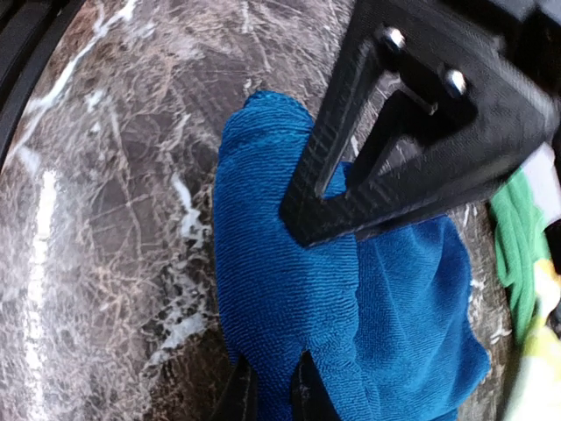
The blue towel @ (377, 306) or the green towel @ (521, 243): which one is nearer the fingertips? Answer in a sentence. The blue towel is nearer.
